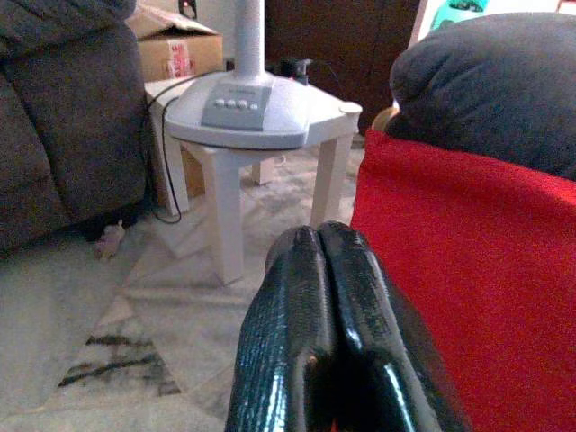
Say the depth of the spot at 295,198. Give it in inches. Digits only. 42.3
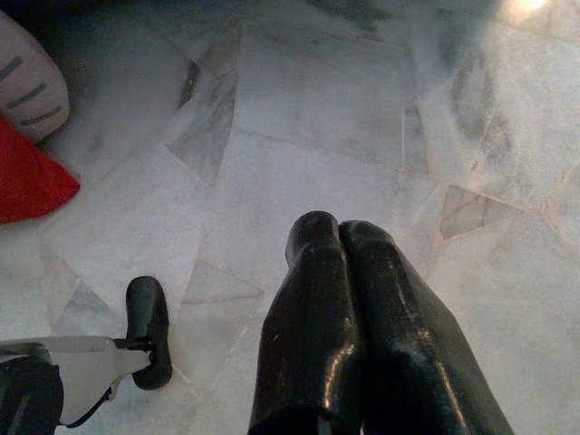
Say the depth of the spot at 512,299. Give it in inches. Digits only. 25.2
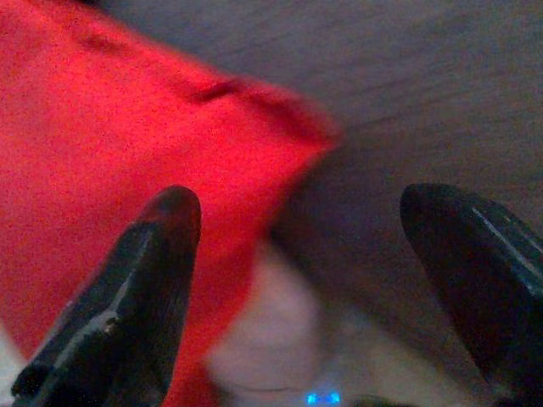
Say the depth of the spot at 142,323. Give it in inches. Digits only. 2.4
